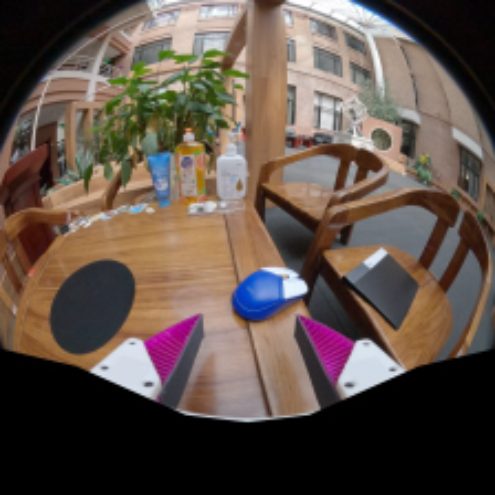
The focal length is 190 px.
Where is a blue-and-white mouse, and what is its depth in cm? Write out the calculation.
Pixel: (270, 292)
Endpoints: (256, 273), (277, 309)
Size in pixels = sqrt((277 - 256)^2 + (309 - 273)^2) = 42 px
Actual size ≈ 5.4 cm
Depth = focal length * actual size / size in pixels = 190 * 5.4 / 42 = 24.4 cm
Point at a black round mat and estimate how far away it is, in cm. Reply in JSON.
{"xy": [91, 306], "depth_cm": 22.4}
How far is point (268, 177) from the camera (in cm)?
120.7
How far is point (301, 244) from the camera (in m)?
1.417
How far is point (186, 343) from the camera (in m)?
0.109
